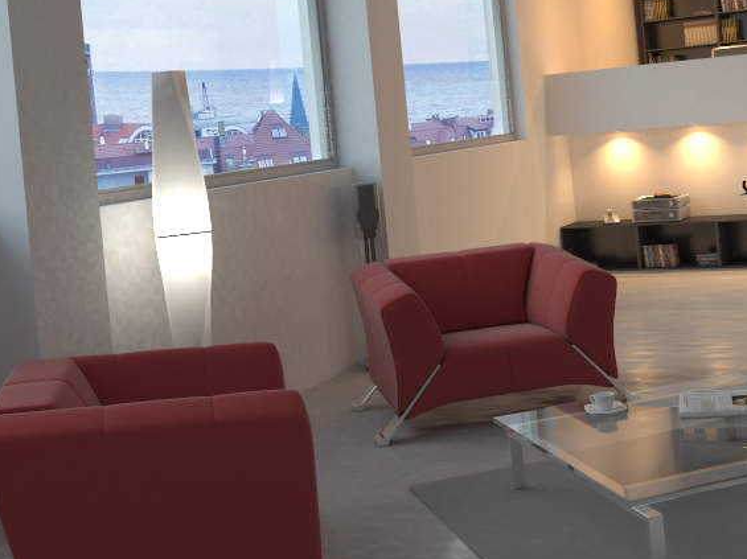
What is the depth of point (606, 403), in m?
4.415
